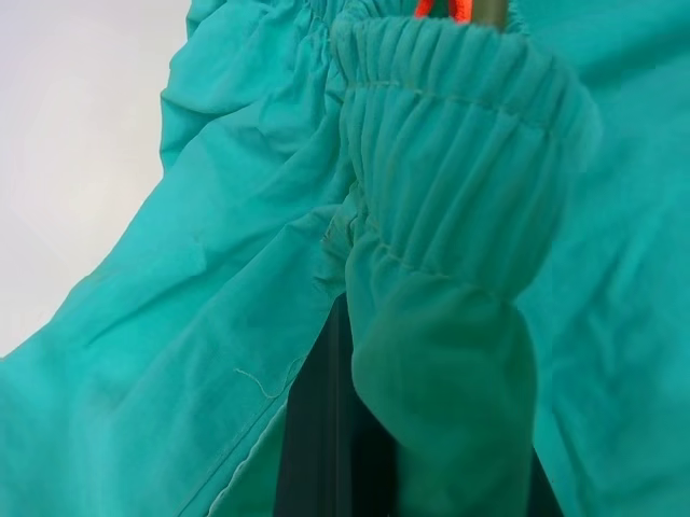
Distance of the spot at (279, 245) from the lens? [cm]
The spot at (279, 245) lies at roughly 11.0 cm from the camera.
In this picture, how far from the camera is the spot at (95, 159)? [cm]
The spot at (95, 159) has a depth from the camera of 20.2 cm.
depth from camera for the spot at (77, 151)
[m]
The distance between the lens and the spot at (77, 151) is 0.207 m.
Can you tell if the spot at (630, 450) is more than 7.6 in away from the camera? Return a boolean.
false
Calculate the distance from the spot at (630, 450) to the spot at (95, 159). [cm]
Measured point to point, the spot at (630, 450) and the spot at (95, 159) are 23.5 cm apart.
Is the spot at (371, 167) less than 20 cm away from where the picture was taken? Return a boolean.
true
